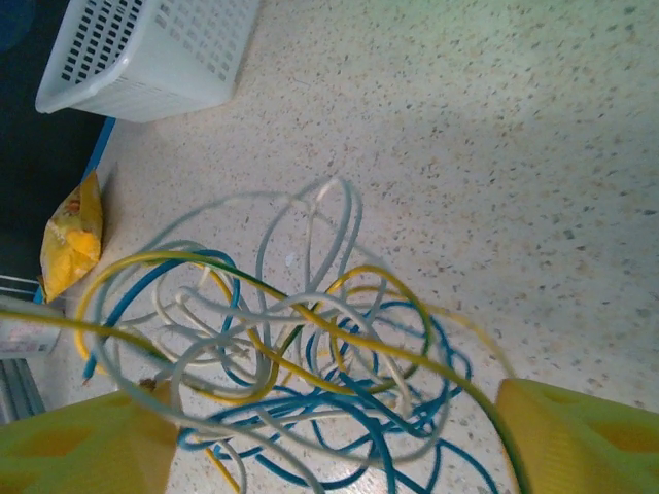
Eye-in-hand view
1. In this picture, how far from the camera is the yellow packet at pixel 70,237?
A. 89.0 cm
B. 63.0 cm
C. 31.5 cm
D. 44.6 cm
D
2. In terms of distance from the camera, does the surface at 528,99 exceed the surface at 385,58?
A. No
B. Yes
A
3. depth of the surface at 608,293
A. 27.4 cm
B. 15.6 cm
B
